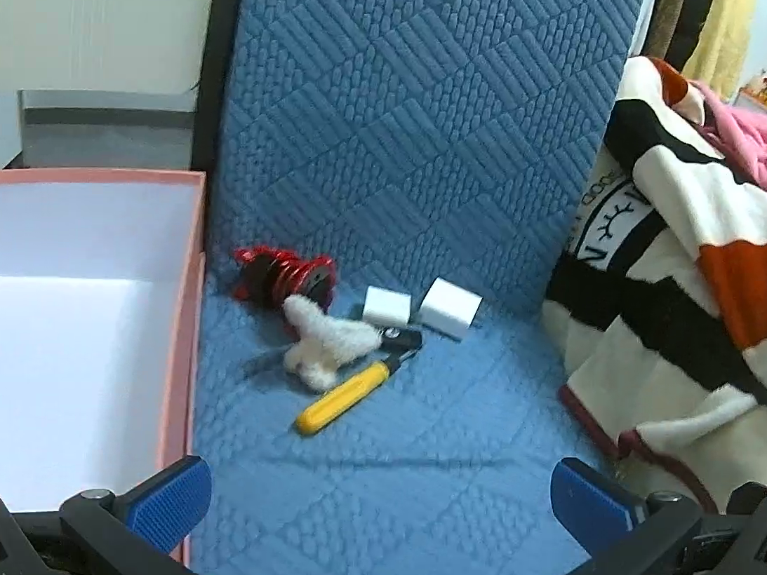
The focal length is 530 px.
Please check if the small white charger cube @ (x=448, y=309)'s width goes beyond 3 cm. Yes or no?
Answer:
Yes.
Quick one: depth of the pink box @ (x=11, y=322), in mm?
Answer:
Roughly 395 mm.
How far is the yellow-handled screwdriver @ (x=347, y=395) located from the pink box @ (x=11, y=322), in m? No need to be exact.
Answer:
Roughly 0.32 m.
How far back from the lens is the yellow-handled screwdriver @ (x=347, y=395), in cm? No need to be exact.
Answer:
Roughly 41 cm.
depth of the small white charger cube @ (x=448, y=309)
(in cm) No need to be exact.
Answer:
Roughly 51 cm.
